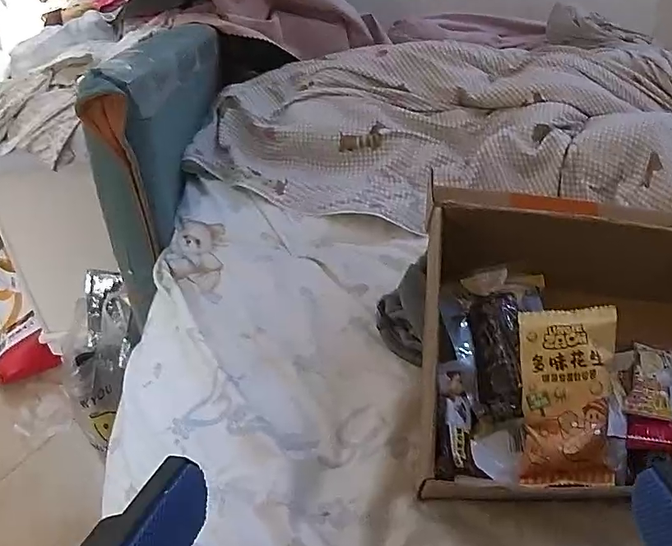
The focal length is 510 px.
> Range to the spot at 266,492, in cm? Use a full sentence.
In camera coordinates, the spot at 266,492 has a depth of 32.2 cm.
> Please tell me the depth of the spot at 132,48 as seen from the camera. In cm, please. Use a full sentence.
The camera is separated from the spot at 132,48 by 59.2 cm.
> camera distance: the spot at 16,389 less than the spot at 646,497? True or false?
false
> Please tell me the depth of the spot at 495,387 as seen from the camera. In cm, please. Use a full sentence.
The spot at 495,387 is at a depth of 28.9 cm.
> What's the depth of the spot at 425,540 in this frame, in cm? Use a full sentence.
The distance between the lens and the spot at 425,540 is 28.9 cm.
